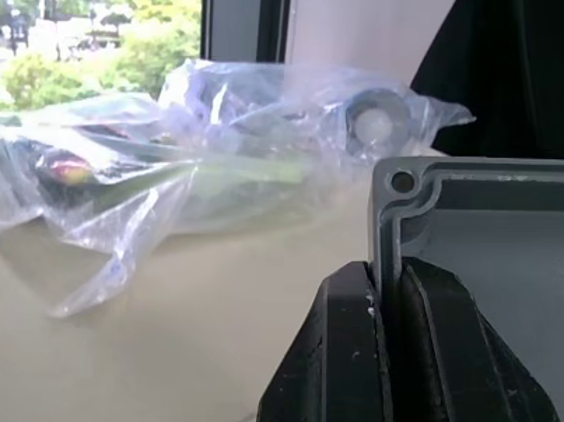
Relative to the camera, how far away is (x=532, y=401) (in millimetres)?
59

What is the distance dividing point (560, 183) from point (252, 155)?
0.29 m

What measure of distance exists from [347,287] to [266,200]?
0.27 metres

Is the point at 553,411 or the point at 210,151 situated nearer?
the point at 553,411

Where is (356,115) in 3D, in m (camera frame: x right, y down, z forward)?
(0.058, -0.074, 0.425)

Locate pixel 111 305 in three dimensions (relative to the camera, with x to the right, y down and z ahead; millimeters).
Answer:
(-88, 49, 293)

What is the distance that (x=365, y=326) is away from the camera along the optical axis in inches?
2.74

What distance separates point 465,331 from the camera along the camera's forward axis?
66mm

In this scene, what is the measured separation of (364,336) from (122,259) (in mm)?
229

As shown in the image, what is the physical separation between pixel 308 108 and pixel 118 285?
0.668ft

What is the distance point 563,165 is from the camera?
98 millimetres

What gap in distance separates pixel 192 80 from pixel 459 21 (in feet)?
1.83

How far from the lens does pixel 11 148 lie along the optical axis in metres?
0.32

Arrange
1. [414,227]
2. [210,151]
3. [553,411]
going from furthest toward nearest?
[210,151]
[414,227]
[553,411]

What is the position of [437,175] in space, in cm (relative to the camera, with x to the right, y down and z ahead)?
(2.8, -0.6, 9.8)

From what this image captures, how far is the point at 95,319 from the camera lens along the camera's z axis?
0.933ft

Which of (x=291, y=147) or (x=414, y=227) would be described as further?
(x=291, y=147)

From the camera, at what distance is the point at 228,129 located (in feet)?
1.25

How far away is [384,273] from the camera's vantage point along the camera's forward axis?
8.8cm

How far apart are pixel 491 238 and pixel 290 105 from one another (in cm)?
31.6

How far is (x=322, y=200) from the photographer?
365mm

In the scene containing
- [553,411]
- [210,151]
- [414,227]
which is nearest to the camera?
[553,411]
